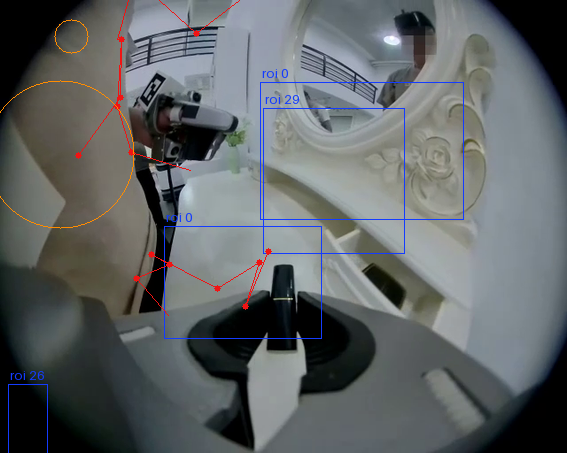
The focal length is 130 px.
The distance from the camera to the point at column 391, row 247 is 5.0 in.
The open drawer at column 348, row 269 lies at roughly 4.9 in from the camera.
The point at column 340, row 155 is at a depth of 11.6 in.
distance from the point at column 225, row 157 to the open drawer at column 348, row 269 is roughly 49.6 in
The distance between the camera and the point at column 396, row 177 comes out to 8.0 in.
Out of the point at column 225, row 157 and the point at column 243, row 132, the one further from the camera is the point at column 225, row 157.
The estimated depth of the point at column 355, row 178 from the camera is 11.3 in.
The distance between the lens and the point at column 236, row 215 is 12.5 in.
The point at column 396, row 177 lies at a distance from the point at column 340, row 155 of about 5.6 in.
